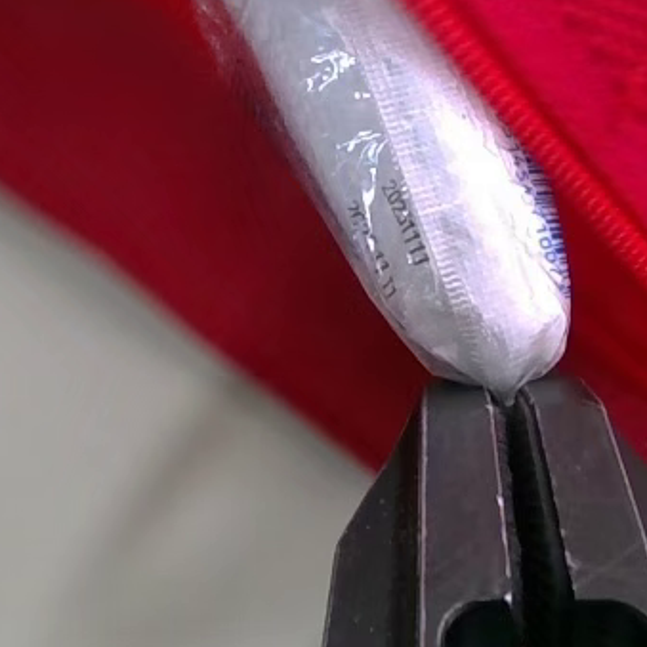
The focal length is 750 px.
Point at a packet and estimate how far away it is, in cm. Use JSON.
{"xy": [390, 172], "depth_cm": 8.0}
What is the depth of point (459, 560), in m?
0.060
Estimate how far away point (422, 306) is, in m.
0.079
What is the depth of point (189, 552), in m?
0.100
